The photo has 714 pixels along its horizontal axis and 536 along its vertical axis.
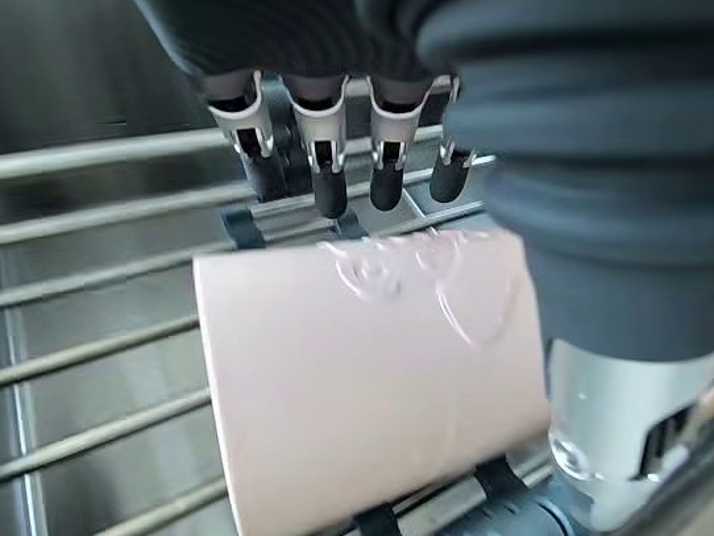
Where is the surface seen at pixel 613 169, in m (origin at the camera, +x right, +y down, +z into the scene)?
(0.031, -0.012, 0.048)

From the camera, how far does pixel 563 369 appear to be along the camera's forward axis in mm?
68

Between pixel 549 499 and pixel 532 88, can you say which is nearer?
pixel 532 88

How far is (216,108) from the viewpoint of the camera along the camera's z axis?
0.135 metres

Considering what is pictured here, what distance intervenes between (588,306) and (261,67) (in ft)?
0.240

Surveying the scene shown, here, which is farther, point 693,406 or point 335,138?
point 335,138

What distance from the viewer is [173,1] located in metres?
0.069

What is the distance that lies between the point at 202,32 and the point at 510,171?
5.7 cm

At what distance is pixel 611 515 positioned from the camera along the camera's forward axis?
0.076m

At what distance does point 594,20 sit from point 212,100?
112 millimetres

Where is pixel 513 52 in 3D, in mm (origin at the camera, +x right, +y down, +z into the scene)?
(18, -25, 49)

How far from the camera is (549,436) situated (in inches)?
3.12

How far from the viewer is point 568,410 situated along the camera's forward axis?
0.070 meters

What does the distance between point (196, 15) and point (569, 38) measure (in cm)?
5.8

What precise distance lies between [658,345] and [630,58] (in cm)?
3.8

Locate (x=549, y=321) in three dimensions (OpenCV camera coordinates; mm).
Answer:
(32, 9, 66)

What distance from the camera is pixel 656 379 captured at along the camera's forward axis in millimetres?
58

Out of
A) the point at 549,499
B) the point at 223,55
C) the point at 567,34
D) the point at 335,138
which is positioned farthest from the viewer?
the point at 335,138

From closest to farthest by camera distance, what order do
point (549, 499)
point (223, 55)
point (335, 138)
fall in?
1. point (223, 55)
2. point (549, 499)
3. point (335, 138)

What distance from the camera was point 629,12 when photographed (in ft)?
0.130

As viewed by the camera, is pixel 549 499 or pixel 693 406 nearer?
pixel 693 406

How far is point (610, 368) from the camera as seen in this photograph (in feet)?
0.198
